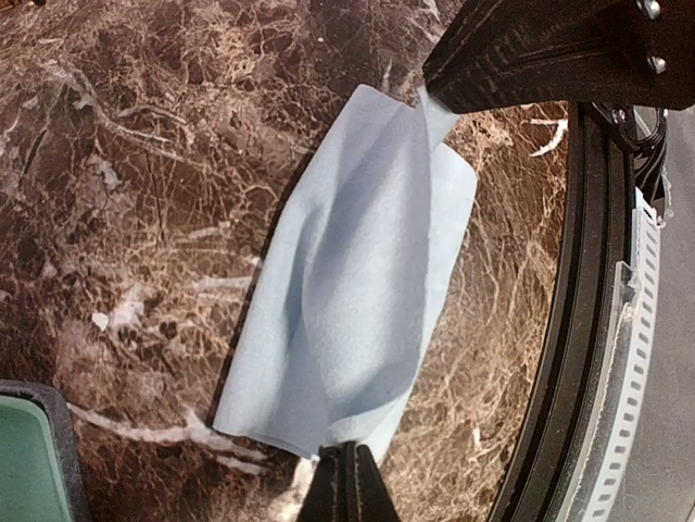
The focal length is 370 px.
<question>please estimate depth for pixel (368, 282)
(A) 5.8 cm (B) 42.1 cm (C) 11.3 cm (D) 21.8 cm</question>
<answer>C</answer>
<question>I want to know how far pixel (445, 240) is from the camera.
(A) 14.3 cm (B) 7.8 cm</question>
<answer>A</answer>
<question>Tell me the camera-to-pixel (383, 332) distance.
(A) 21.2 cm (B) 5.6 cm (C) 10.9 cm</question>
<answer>C</answer>
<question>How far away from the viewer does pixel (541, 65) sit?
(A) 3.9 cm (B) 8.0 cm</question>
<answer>B</answer>
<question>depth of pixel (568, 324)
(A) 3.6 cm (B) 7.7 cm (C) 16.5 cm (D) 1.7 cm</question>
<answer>C</answer>
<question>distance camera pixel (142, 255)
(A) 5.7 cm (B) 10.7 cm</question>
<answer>B</answer>
